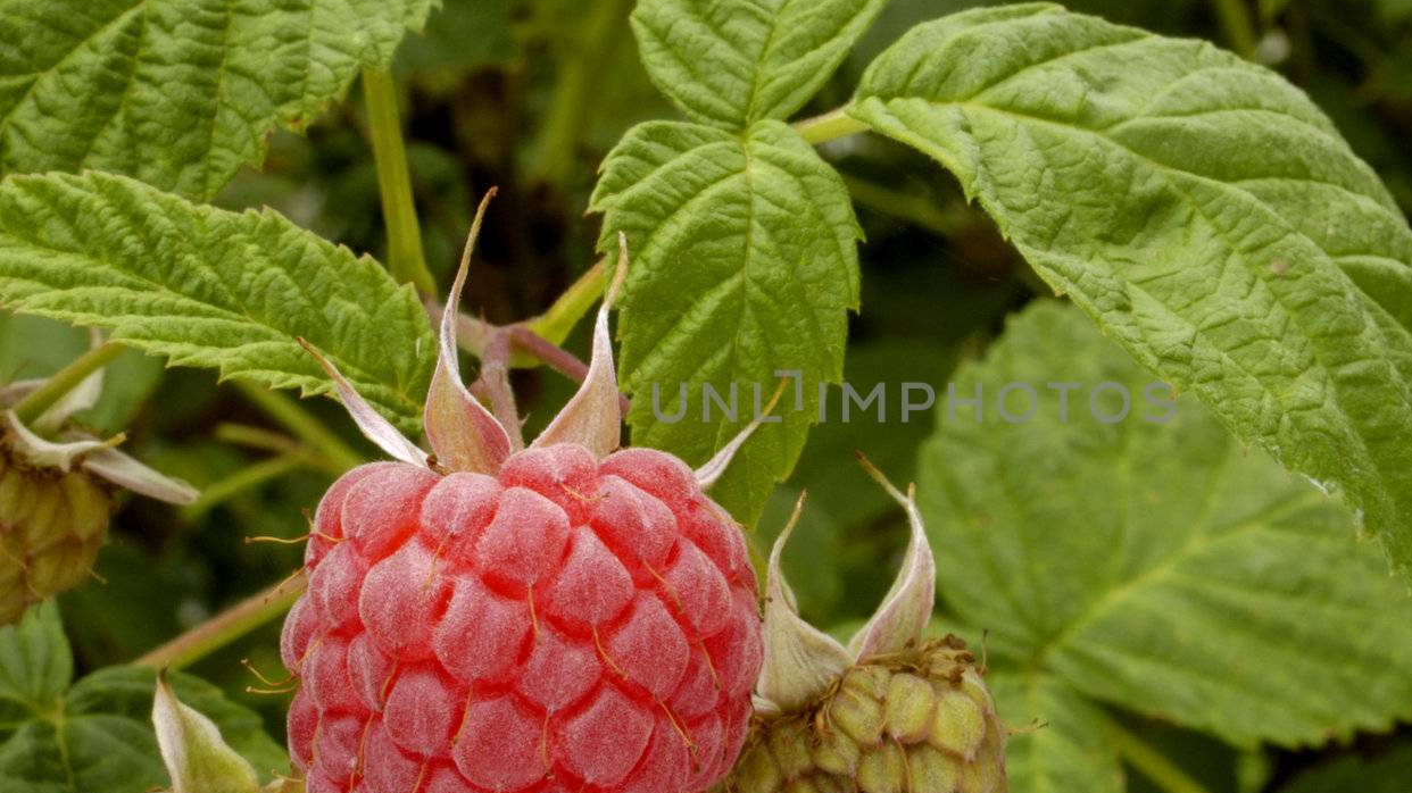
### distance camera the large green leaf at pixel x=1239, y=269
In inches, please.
4.7in

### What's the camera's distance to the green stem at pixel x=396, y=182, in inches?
5.1in

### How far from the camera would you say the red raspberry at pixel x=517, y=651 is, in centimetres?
10.3cm

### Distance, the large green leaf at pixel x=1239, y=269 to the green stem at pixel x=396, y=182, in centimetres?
4.3cm

